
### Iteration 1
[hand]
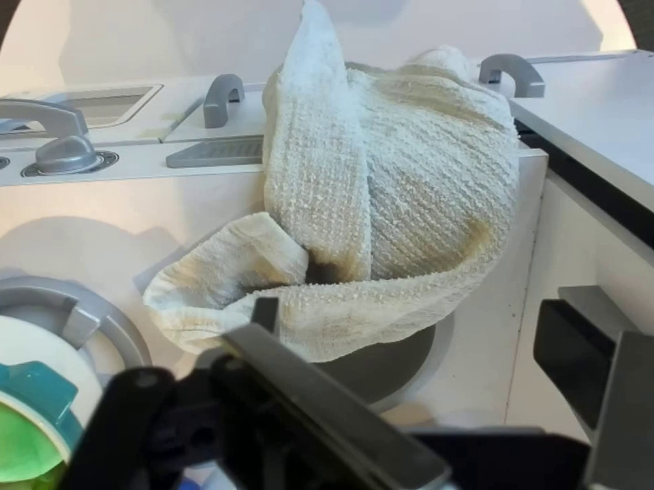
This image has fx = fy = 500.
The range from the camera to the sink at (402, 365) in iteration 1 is 13.3 in.

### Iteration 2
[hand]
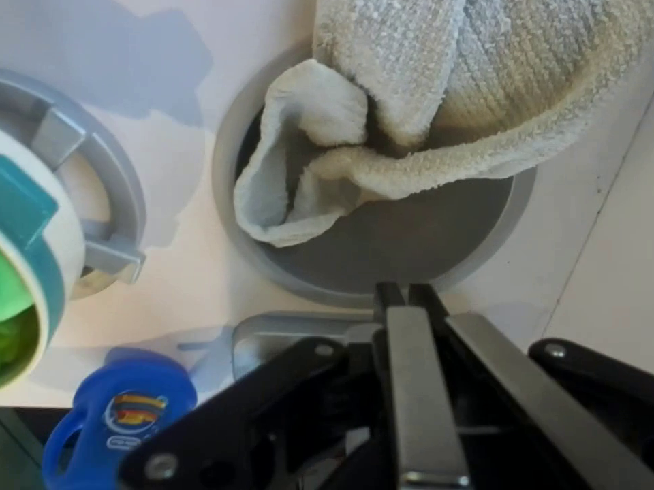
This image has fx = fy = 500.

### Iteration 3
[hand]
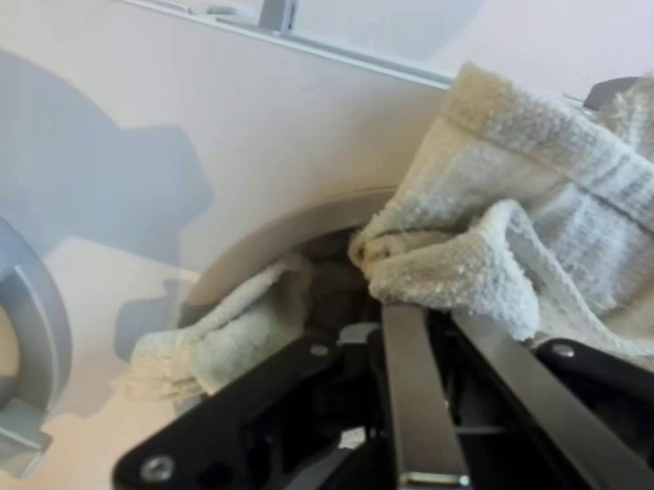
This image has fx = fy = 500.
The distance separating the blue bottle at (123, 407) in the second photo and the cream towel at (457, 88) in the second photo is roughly 9.9 in.
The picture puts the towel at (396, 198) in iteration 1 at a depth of 10.5 in.
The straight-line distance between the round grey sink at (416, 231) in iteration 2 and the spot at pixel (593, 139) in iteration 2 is 3.8 in.
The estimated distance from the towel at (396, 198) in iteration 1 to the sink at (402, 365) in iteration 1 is 5.0 in.
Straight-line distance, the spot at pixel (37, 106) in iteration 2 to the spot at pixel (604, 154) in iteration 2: 10.6 in.
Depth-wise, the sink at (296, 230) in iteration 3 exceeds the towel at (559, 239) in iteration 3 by 0.9 in.
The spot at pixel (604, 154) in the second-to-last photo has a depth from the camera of 10.0 in.
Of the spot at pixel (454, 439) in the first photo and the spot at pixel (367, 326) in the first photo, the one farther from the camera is the spot at pixel (367, 326) in the first photo.
